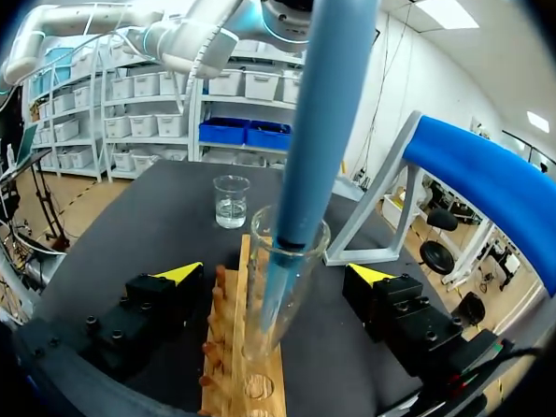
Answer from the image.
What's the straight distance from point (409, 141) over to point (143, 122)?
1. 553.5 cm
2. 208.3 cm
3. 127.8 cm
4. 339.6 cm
2.
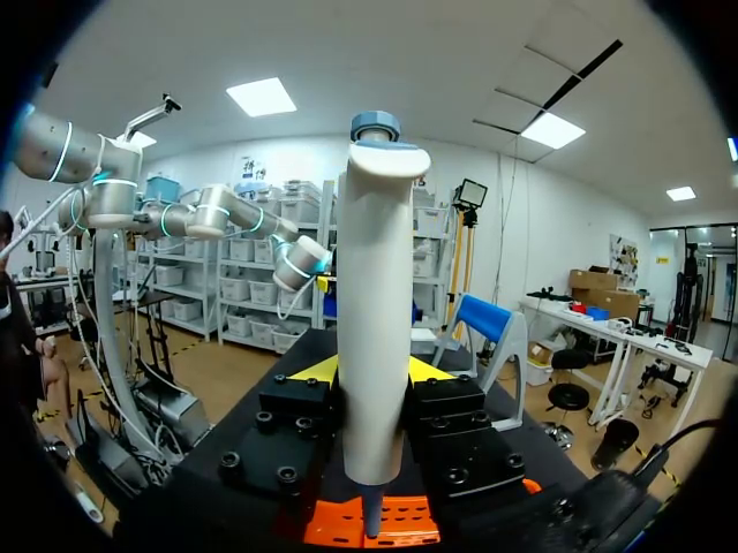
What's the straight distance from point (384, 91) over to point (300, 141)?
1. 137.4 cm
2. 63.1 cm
1.
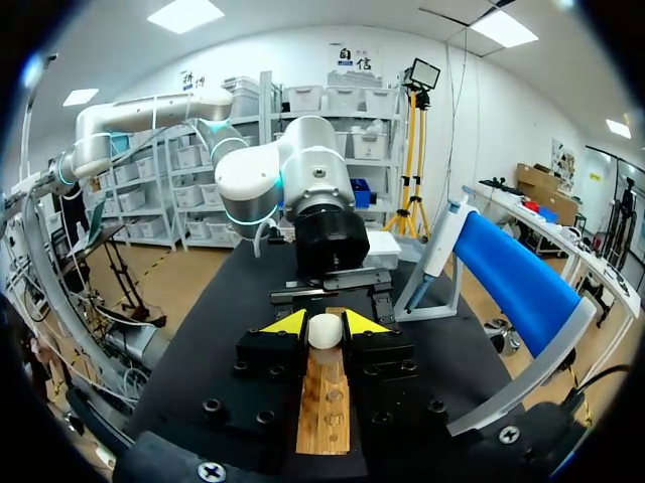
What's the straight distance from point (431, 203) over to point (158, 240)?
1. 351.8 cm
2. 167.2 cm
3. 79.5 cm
1.
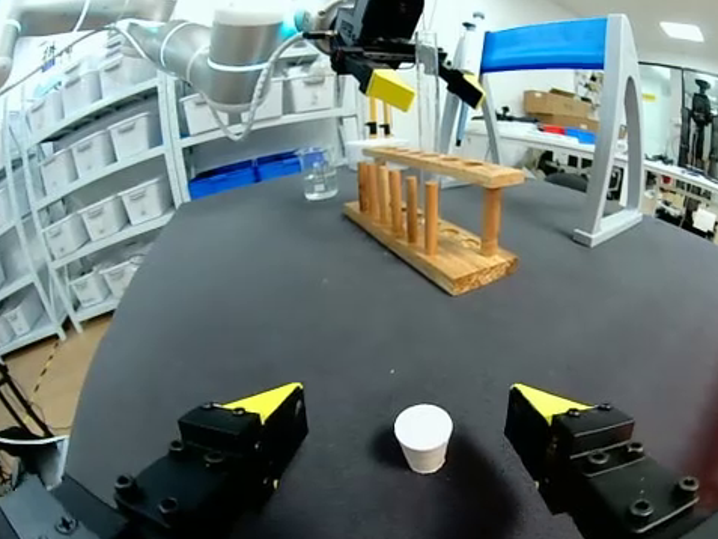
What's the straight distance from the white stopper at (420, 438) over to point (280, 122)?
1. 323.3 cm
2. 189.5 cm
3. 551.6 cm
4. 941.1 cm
2.
